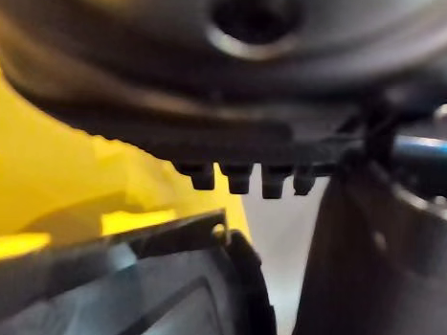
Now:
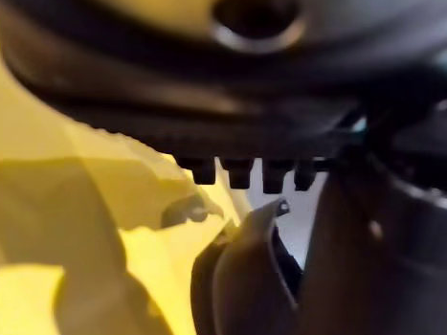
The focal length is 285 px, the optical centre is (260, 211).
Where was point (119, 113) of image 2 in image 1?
on the gripper
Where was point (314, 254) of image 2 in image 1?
on the gripper
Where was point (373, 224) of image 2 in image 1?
on the gripper
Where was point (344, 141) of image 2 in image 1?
on the gripper
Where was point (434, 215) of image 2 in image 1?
on the gripper
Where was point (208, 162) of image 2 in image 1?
on the gripper
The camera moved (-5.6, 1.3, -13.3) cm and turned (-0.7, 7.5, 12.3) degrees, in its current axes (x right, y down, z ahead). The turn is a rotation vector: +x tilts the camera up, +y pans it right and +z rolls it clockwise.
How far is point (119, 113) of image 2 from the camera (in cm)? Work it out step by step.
Same point in image 1: it moves with the camera, so can't triangulate
Depth ≈ 5.7 cm
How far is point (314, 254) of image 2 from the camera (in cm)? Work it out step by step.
Same point in image 1: it moves with the camera, so can't triangulate
Depth ≈ 6.7 cm
